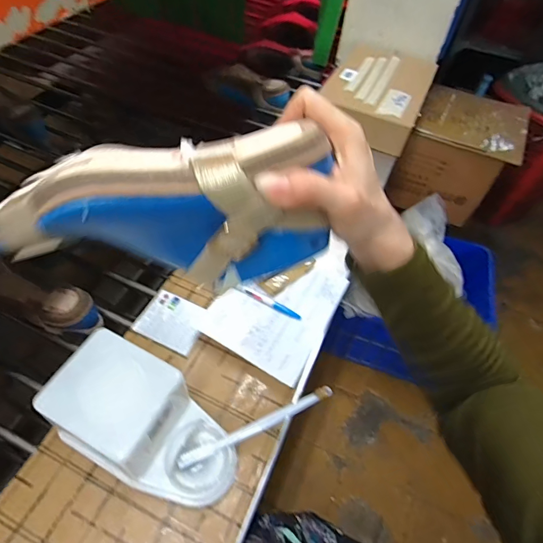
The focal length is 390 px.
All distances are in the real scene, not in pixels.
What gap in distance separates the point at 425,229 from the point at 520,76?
1140 mm

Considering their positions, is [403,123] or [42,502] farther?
[403,123]

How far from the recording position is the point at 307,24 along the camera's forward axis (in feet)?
3.923

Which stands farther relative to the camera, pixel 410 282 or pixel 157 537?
pixel 157 537

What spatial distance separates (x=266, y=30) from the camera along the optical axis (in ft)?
4.186

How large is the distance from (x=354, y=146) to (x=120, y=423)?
307 millimetres

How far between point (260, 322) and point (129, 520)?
264 mm

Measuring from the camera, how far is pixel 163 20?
1.173 metres

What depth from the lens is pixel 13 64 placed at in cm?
104.5

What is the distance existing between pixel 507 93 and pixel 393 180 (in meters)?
0.819

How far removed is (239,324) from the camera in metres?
0.525

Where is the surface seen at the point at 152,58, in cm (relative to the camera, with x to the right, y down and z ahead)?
(-40.0, -71.2, 128.6)

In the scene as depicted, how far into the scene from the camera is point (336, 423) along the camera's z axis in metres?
1.276

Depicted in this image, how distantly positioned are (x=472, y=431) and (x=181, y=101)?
989mm

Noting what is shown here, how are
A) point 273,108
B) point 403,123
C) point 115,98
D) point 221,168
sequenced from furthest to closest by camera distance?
point 115,98 → point 273,108 → point 403,123 → point 221,168

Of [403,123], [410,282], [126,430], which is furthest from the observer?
[403,123]

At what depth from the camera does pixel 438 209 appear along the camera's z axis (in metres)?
1.088

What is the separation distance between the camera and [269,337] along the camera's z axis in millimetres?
529

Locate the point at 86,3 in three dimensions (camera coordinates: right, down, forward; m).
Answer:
(-0.140, -0.202, 0.288)

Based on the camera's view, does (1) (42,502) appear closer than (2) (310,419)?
Yes

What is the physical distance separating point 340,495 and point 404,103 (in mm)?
1050

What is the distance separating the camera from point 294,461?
118.1 centimetres

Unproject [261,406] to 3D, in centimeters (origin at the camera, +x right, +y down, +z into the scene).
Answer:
(-1.4, 16.5, 48.7)
